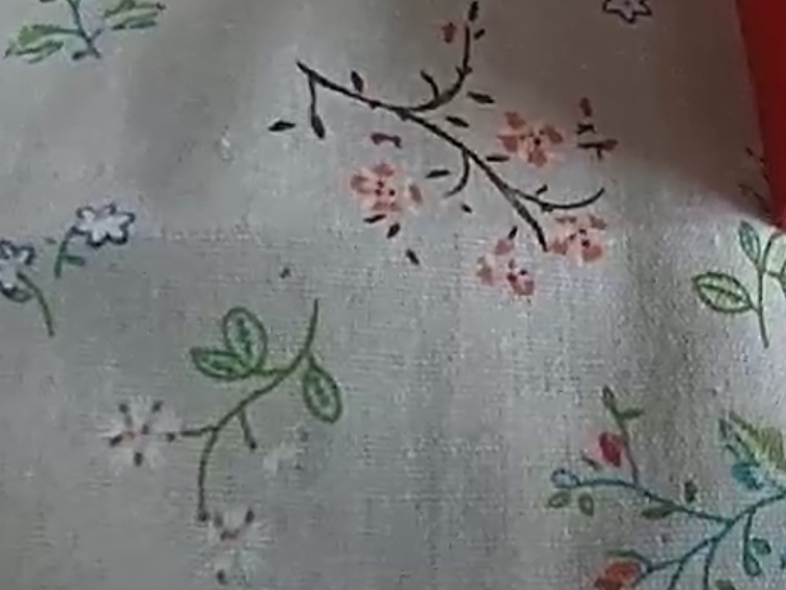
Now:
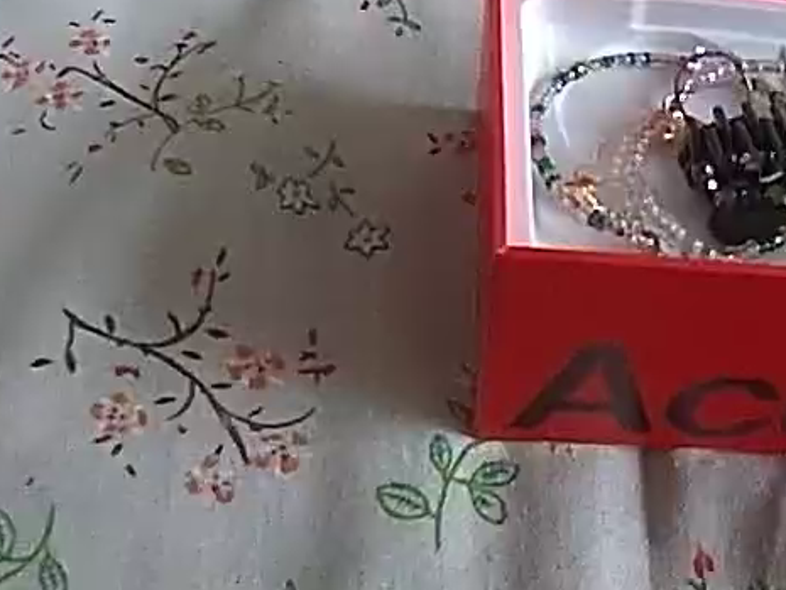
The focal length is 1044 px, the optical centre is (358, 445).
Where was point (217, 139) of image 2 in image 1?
out of view
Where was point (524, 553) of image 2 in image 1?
out of view
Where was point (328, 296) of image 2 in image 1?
[595, 63]
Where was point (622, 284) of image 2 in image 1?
out of view
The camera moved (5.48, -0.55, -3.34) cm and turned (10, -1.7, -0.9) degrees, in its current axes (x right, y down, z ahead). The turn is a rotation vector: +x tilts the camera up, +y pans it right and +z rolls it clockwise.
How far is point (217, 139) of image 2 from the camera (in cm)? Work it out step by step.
In image 1: out of view, so can't triangulate
Depth by eye ~ 22.8 cm
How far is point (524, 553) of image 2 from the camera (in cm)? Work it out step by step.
In image 1: out of view, so can't triangulate
Depth by eye ~ 19.1 cm
